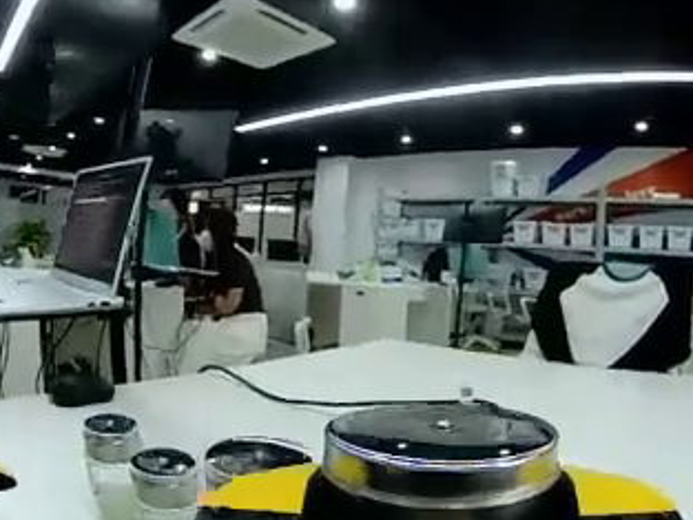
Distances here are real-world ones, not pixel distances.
- Judging from the image, how far is pixel column 171, row 432 from pixel column 603, row 25? Round it.
- About 12 feet
- Please report the distance between the lens and pixel column 534, row 45. Round it.
- About 11 feet
- Depth-wise, pixel column 669, row 235 or pixel column 603, row 25: which comes first?
- Pixel column 603, row 25
